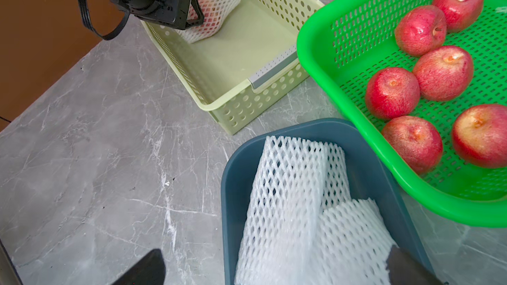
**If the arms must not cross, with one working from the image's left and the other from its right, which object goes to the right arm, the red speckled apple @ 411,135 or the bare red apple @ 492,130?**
the bare red apple

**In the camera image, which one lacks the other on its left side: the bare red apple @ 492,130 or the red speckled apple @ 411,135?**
the red speckled apple

